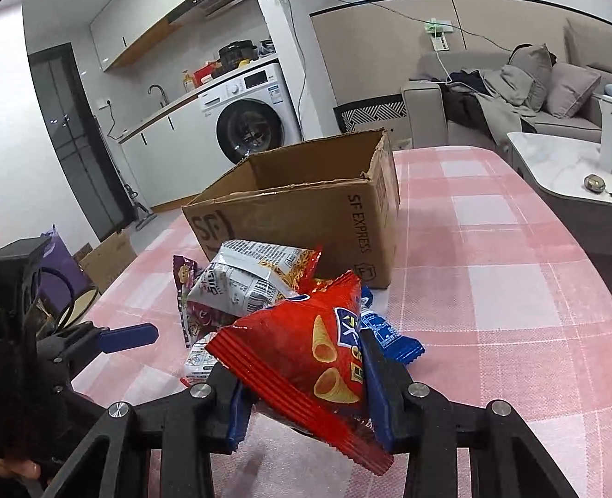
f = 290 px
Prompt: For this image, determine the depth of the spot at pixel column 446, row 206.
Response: 12.4 inches

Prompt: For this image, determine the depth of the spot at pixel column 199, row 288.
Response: 7.8 inches

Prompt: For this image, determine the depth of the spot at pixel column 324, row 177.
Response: 13.7 inches

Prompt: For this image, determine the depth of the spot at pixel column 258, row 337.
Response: 3.1 inches

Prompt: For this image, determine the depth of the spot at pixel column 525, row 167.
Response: 22.8 inches

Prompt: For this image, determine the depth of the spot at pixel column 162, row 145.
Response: 90.1 inches

